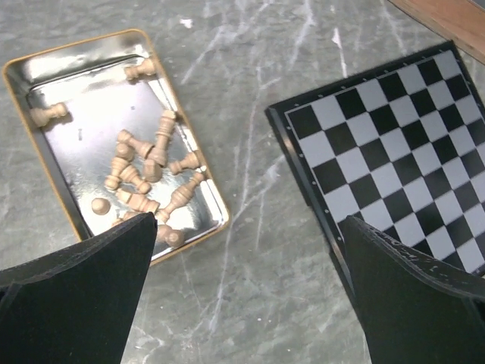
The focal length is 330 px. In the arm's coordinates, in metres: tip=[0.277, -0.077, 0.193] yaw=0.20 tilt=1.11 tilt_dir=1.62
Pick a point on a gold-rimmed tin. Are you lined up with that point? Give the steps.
Gold-rimmed tin: at (223, 216)
Going straight down, the gripper lands at: (208, 235)
Gap right in the picture ≈ 0.014 m
Gap up in the picture ≈ 0.018 m
Picture right, in the arm's axes = (cos(yaw), sin(yaw)) = (cos(0.20), sin(0.20)) = (0.980, 0.199)
Picture up, in the arm's axes = (-sin(yaw), cos(yaw)) = (-0.199, 0.980)
Move = gap right × picture right + gap up × picture up = 0.014 × (0.980, 0.199) + 0.018 × (-0.199, 0.980) = (0.010, 0.020) m
Target = tip + move = (0.277, -0.077) + (0.010, 0.020) = (0.287, -0.057) m
Distance to move = √(0.010² + 0.020²) = 0.022 m
Lined up (within 0.02 m)? 0.022 ≥ 0.02, so no
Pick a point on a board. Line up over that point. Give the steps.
Board: at (411, 152)
Going straight down, the gripper lands at: (208, 235)
Gap right in the picture ≈ 0.235 m
Gap up in the picture ≈ 0.102 m
Picture right, in the arm's axes = (cos(yaw), sin(yaw)) = (cos(0.20), sin(0.20)) = (0.980, 0.199)
Picture up, in the arm's axes = (-sin(yaw), cos(yaw)) = (-0.199, 0.980)
Move = gap right × picture right + gap up × picture up = 0.235 × (0.980, 0.199) + 0.102 × (-0.199, 0.980) = (0.210, 0.147) m
Target = tip + move = (0.277, -0.077) + (0.210, 0.147) = (0.487, 0.070) m
Distance to move = √(0.210² + 0.147²) = 0.256 m
Lined up before moving (within 0.02 m)? 0.256 ≥ 0.02, so no
